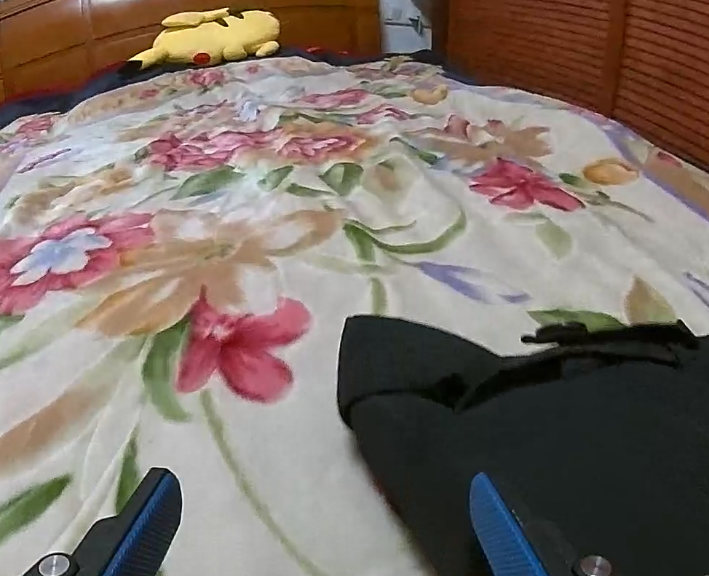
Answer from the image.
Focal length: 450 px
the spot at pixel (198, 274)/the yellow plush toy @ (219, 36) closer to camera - The spot at pixel (198, 274).
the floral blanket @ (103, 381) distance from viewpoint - 24 cm.
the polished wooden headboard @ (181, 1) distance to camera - 120 cm.
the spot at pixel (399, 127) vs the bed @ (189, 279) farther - The spot at pixel (399, 127).
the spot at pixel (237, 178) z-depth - 53 cm.
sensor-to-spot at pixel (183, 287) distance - 33 cm.
